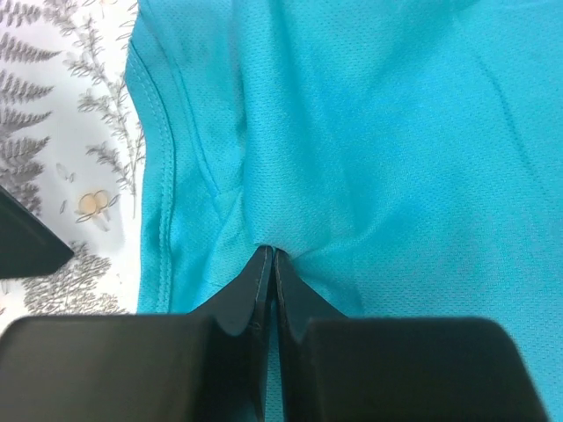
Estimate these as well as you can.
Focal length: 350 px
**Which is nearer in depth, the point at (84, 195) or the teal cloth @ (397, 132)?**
The teal cloth @ (397, 132)

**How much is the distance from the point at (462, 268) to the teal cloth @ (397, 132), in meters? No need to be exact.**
Approx. 0.07 m

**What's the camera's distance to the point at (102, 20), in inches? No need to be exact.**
Approx. 7 in

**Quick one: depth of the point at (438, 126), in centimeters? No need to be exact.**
Approx. 15 cm

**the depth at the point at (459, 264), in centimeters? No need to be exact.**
Approx. 15 cm

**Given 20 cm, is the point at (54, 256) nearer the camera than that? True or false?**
True

